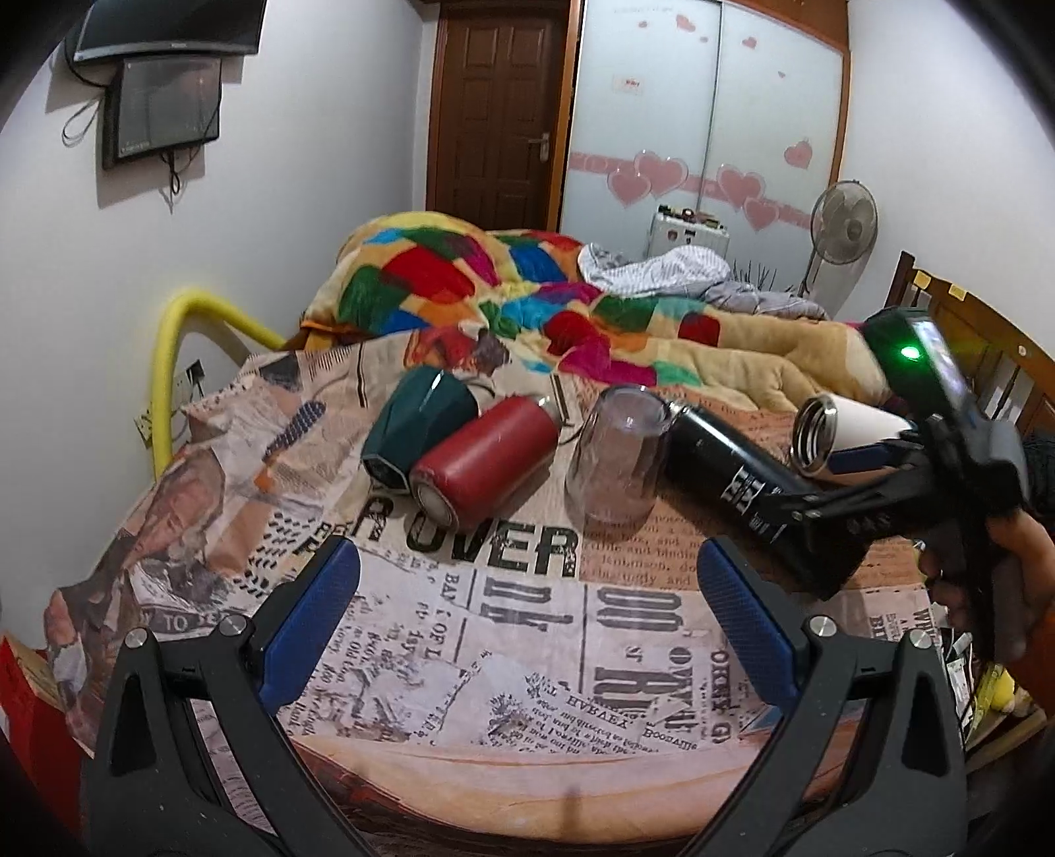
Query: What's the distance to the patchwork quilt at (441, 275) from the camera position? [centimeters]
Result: approx. 70 cm
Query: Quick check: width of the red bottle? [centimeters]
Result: approx. 6 cm
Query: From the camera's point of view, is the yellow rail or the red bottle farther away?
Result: the yellow rail
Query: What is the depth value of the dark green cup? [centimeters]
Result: approx. 30 cm
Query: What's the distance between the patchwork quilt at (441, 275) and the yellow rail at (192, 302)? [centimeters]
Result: approx. 86 cm
